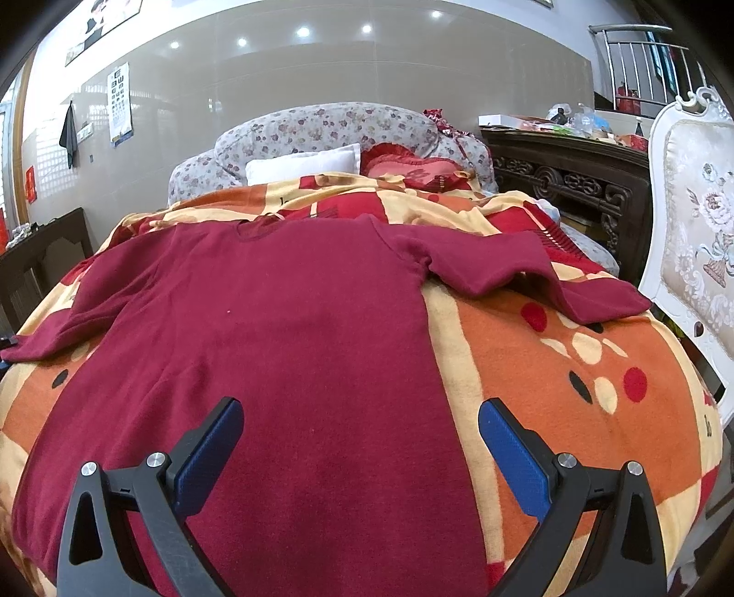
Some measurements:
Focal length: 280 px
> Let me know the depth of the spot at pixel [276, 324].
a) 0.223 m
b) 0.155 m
a)
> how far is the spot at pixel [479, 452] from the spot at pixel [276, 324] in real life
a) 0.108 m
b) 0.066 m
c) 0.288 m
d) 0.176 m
d)
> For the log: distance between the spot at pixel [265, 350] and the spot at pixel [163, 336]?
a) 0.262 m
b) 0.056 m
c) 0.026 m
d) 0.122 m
d)
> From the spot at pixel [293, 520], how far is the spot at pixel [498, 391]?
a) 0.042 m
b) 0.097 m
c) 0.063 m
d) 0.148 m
d)
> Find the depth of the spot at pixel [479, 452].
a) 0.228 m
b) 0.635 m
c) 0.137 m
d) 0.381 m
c)
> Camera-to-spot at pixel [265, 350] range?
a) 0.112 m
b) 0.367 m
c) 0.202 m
c)
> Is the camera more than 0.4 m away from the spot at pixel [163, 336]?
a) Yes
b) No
b)
